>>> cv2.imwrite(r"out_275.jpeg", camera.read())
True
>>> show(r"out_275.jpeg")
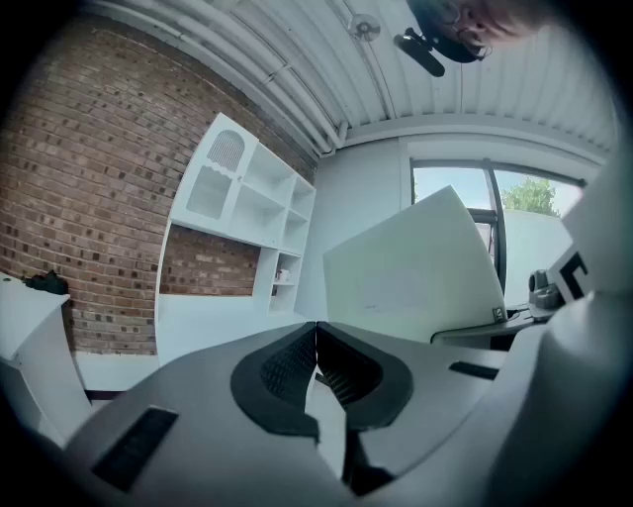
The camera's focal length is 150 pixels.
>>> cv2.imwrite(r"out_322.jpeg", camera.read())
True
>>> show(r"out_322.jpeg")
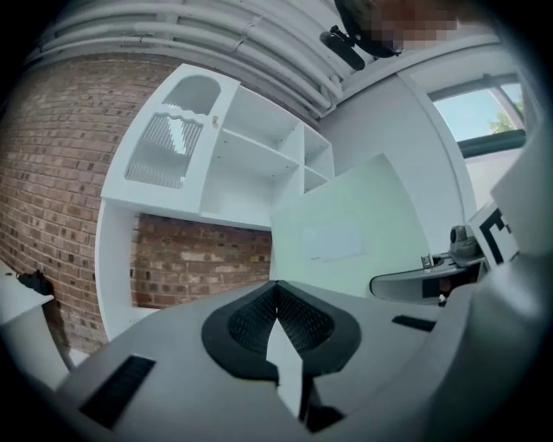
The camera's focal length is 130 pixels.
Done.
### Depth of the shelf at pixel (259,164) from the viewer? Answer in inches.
24.5 inches

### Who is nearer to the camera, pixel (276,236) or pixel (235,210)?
pixel (276,236)

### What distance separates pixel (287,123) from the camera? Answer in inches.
26.6 inches

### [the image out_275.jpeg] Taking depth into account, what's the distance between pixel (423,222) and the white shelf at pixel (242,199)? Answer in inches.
46.4 inches

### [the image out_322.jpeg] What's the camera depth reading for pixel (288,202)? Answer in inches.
25.2 inches

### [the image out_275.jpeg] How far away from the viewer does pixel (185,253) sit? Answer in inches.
31.5 inches

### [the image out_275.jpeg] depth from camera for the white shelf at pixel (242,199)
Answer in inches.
40.8 inches

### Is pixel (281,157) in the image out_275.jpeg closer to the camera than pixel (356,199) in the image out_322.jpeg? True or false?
false

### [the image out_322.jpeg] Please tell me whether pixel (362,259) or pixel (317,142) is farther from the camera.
pixel (317,142)

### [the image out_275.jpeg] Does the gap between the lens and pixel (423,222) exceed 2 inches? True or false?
true

